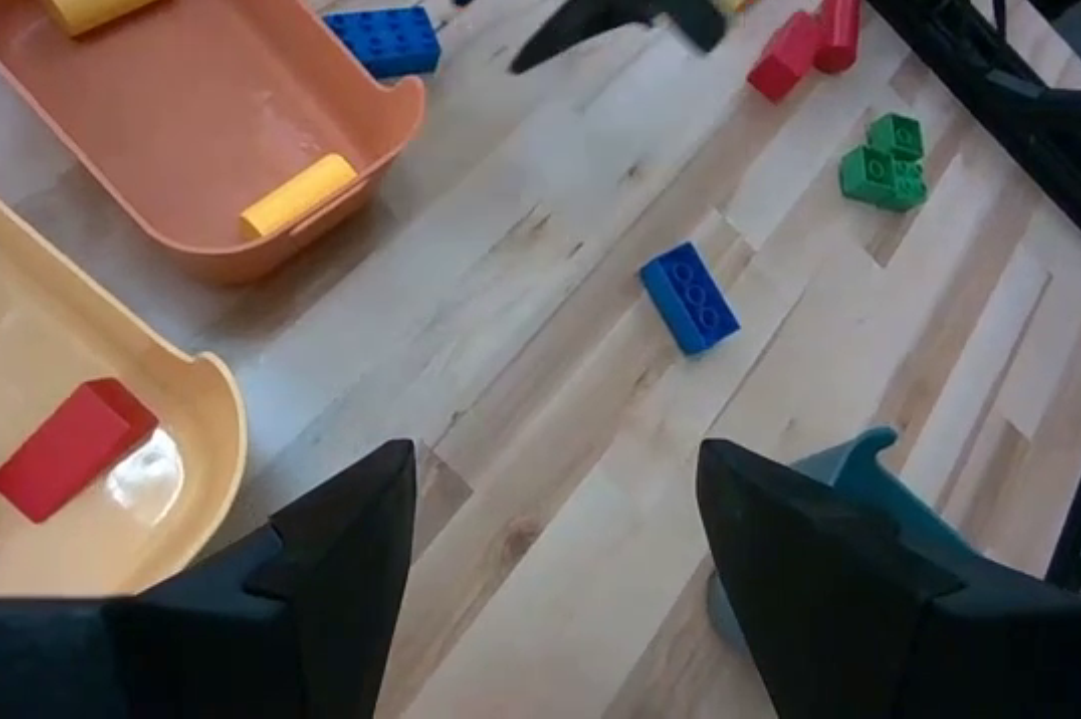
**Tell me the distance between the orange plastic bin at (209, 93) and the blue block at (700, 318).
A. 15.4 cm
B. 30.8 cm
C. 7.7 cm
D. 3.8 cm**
B.

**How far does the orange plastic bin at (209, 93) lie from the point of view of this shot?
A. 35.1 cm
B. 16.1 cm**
A.

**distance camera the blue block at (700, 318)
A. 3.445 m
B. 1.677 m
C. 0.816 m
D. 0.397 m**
D.

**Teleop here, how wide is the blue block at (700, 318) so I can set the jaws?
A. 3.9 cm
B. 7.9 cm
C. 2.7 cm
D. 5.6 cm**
A.

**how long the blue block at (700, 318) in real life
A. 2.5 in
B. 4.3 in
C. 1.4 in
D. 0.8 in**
A.

